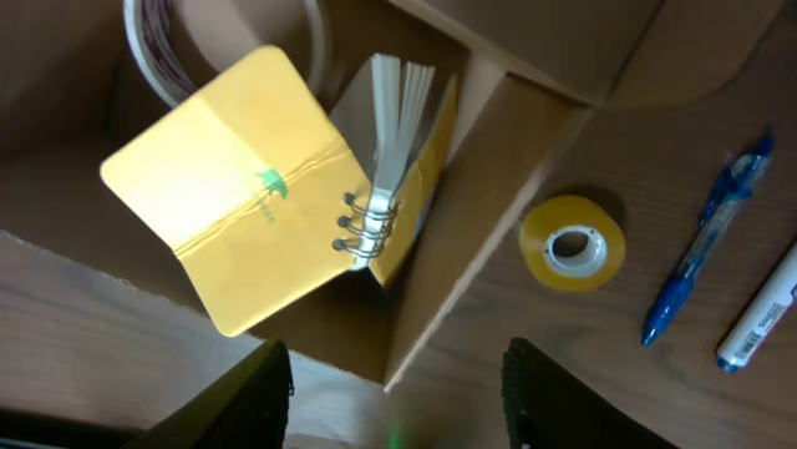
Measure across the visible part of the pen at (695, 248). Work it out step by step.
Real size ≈ 14.2 cm
Endpoints: (641, 340), (766, 131)
Size in the image = √((766 − 641)² + (340 − 131)²) = 244 px
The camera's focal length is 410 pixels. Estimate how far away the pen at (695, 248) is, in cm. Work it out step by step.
Distance = focal length × real size ÷ size in the image = 410 × 14.2 ÷ 244 = 23.9 cm
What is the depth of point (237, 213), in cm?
14.1
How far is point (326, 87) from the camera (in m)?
0.211
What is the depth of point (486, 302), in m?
0.269
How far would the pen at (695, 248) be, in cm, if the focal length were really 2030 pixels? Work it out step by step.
Distance = focal length × real size ÷ size in the image = 2030 × 14.2 ÷ 244 = 118.1 cm
